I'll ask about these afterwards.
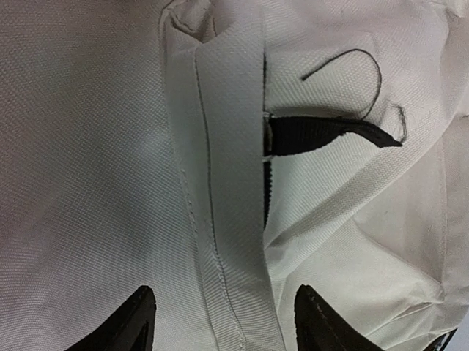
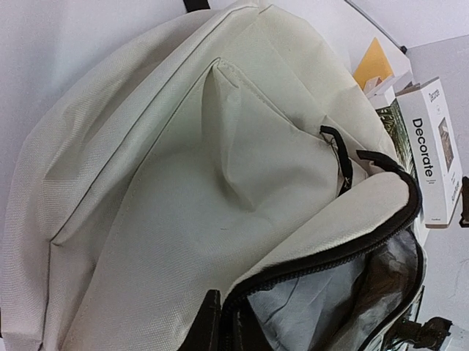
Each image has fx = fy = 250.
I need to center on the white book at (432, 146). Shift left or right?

right

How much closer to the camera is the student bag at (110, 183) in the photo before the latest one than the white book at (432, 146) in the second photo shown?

17.7 cm

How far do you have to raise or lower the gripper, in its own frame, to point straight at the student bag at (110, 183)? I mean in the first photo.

up by 4.1 cm

